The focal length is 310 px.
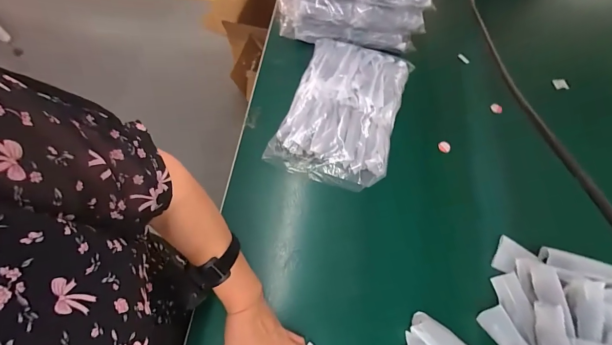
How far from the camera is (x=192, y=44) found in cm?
214.7

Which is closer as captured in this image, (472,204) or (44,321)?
(44,321)

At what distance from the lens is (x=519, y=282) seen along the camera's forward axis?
0.501 metres

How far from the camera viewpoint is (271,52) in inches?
28.69

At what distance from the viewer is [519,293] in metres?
0.487

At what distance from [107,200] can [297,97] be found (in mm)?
421

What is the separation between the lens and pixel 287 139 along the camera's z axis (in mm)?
584

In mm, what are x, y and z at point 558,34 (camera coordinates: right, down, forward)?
(744, -404, 921)

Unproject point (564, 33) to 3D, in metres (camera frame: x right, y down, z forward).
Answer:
(0.753, -0.405, 0.911)

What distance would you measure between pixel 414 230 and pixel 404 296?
5.66 inches

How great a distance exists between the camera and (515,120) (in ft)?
2.131

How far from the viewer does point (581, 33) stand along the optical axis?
0.890m

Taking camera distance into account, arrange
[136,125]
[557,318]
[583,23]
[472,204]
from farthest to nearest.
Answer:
[583,23] > [472,204] > [557,318] > [136,125]

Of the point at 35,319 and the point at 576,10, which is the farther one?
the point at 576,10

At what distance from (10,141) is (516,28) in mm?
1237

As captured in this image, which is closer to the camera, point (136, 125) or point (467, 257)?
point (136, 125)

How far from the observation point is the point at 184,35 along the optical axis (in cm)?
212.3

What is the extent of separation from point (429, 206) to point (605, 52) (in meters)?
0.695

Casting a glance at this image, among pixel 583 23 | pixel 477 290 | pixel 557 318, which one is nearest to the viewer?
pixel 557 318

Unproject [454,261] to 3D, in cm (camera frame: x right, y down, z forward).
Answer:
(30.8, 18.5, 64.8)

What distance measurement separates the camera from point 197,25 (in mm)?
2068

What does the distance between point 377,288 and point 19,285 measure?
24.43 inches

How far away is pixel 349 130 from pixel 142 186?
42.4 centimetres
